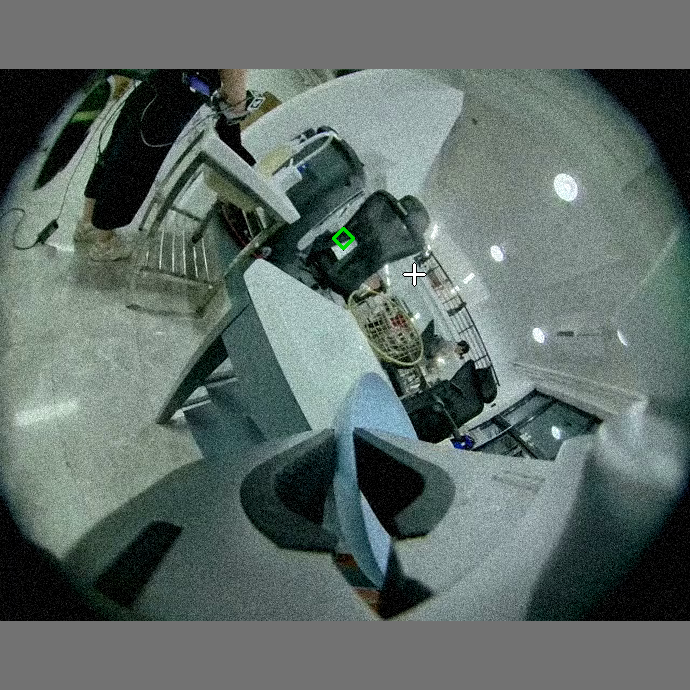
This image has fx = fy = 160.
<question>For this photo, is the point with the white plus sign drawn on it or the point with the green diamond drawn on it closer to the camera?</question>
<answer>The closer one is the point with the green diamond drawn on it.</answer>
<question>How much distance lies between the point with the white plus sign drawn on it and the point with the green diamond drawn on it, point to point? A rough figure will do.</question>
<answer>Just about 549 centimeters.</answer>
